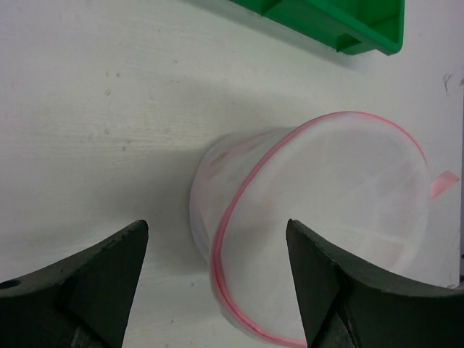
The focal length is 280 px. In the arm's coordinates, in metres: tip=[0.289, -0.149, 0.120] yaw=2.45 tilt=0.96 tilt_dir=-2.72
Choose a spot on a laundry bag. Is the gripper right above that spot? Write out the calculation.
Laundry bag: pixel (344, 173)
Spot straight below the gripper: (155, 202)
Error right in the image ≈ 0.078 m
Error up in the image ≈ 0.025 m
Image right, in the arm's axes = (cos(yaw), sin(yaw)) = (cos(2.45), sin(2.45)) = (-0.770, 0.638)
Image up, in the arm's axes = (-sin(yaw), cos(yaw)) = (-0.638, -0.770)
Move = error right × image right + error up × image up = 0.078 × (-0.770, 0.638) + 0.025 × (-0.638, -0.770) = (-0.076, 0.031) m
Target = tip + move = (0.289, -0.149) + (-0.076, 0.031) = (0.213, -0.118) m
Length of the move = √((-0.076)² + 0.031²) = 0.082 m
Lined up (within 0.02 m)? 0.082 ≥ 0.02, so no
